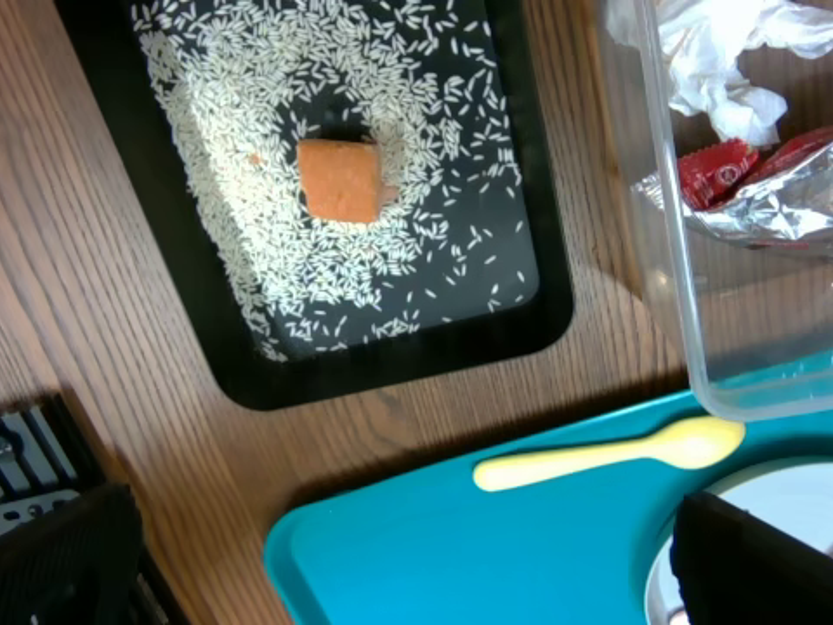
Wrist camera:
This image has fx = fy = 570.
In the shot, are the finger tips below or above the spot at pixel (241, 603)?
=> Above.
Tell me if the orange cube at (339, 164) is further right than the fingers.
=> No.
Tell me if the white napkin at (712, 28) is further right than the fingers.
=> Yes.
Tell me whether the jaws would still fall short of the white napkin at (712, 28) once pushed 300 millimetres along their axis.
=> No.
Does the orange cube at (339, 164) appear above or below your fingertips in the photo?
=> Above.
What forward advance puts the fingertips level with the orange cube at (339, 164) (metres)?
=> Roughly 0.197 metres.
